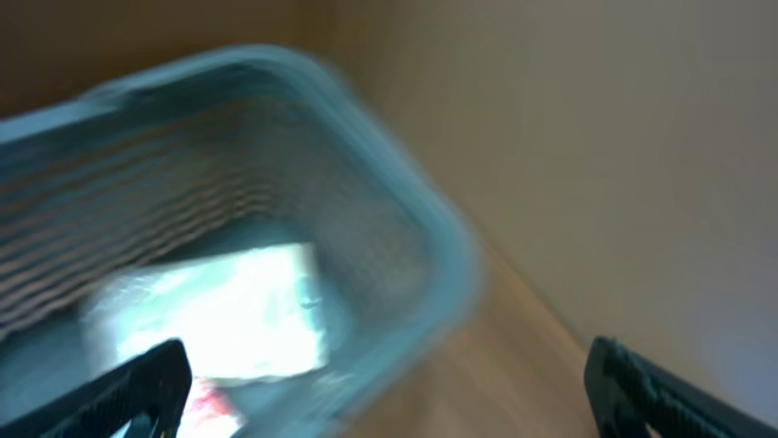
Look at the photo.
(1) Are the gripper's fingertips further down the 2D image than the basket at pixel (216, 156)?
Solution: Yes
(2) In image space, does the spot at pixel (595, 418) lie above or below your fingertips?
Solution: Below
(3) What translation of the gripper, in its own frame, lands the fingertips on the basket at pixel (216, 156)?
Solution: 0.179 m left; 0.048 m down; 0.322 m forward
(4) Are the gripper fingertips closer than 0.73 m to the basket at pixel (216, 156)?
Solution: Yes
